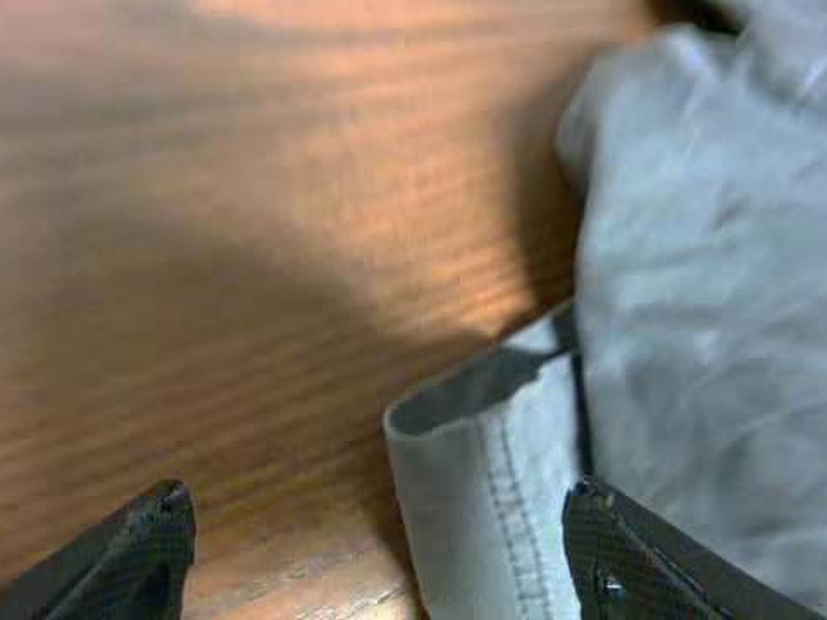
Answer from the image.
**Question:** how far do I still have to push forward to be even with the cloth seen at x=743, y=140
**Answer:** Around 74 millimetres to go.

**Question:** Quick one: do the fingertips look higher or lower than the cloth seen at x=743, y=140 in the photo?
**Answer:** The fingertips are lower in the photo.

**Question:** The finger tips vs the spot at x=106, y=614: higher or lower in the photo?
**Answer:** The finger tips are higher in the photo.

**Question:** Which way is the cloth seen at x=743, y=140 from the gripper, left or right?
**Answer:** The answer is right.

